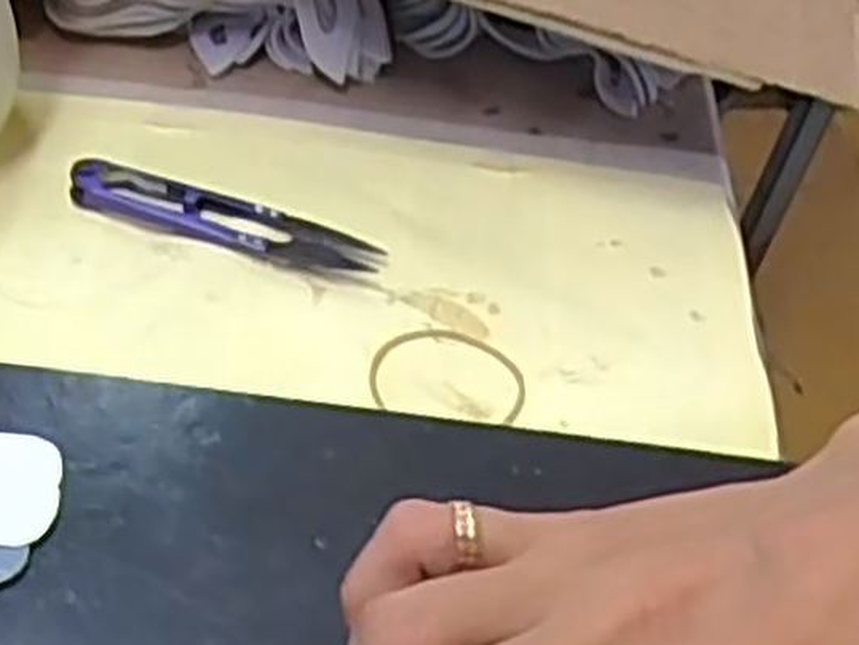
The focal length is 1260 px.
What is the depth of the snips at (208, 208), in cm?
39.9
